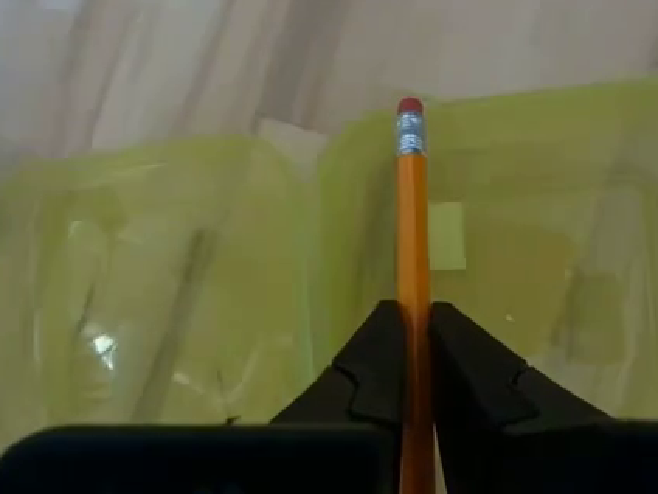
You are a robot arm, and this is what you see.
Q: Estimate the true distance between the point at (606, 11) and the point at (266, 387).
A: 19.4 cm
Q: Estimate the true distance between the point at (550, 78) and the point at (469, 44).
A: 3.3 cm
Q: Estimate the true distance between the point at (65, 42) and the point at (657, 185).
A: 24.8 cm
